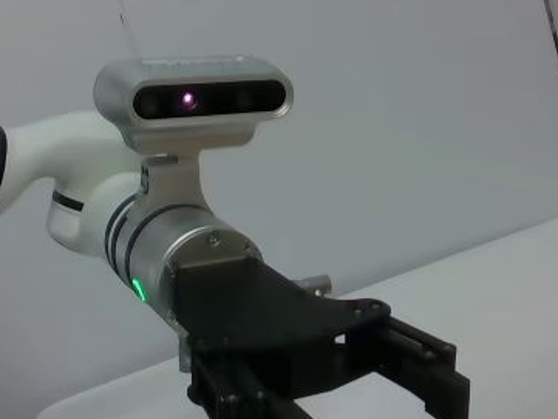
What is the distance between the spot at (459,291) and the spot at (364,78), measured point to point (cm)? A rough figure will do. approx 23 centimeters
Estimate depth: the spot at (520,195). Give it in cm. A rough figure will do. I'd say 99 centimeters.
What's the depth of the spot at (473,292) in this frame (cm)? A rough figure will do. Around 84 centimeters.
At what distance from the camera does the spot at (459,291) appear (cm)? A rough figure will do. The depth is 85 centimeters.
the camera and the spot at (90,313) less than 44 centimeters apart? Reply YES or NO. NO.
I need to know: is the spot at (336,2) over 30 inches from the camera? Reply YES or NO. YES.
